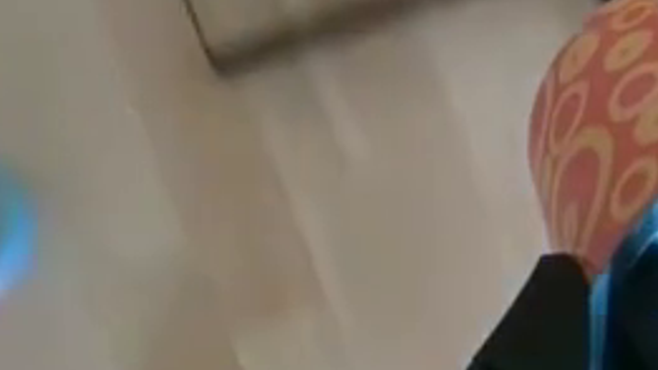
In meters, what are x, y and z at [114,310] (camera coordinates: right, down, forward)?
(-0.093, 0.056, 0.393)

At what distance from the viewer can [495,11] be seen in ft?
1.36

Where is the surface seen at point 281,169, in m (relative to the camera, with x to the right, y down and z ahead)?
(-0.021, -0.008, 0.403)

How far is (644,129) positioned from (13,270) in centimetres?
34.1

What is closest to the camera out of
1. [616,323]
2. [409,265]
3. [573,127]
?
[616,323]

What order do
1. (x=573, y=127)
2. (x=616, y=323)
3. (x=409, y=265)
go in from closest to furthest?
1. (x=616, y=323)
2. (x=573, y=127)
3. (x=409, y=265)

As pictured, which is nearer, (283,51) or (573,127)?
(573,127)

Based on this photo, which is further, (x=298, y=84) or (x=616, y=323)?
(x=298, y=84)

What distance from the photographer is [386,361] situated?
394mm

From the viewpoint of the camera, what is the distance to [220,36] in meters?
0.41

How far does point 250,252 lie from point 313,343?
0.05 meters

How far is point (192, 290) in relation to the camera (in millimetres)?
395

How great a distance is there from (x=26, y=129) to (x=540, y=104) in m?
0.32

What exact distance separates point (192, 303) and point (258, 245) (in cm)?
3.9

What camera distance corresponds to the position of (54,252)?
395 mm

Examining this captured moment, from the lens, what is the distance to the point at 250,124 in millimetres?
405

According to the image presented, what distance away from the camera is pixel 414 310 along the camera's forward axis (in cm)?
39.8

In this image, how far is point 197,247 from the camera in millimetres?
398

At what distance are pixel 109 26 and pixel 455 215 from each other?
0.19 m

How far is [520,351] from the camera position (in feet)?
0.24

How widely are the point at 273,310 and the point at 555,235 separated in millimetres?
295

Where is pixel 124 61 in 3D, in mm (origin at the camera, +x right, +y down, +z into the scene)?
(-93, -58, 406)

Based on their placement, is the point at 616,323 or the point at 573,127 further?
the point at 573,127
